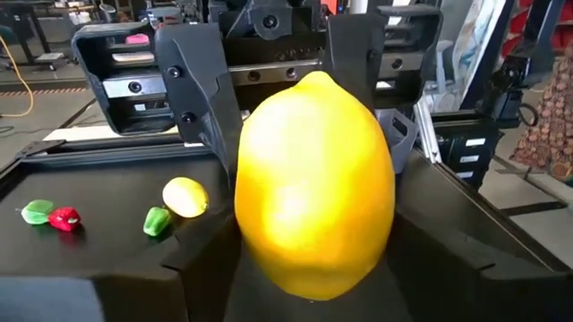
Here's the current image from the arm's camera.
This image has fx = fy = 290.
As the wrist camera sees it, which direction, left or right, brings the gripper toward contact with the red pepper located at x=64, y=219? left
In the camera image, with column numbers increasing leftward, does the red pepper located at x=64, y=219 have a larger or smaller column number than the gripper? larger
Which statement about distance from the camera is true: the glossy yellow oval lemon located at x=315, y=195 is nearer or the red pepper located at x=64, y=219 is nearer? the glossy yellow oval lemon is nearer
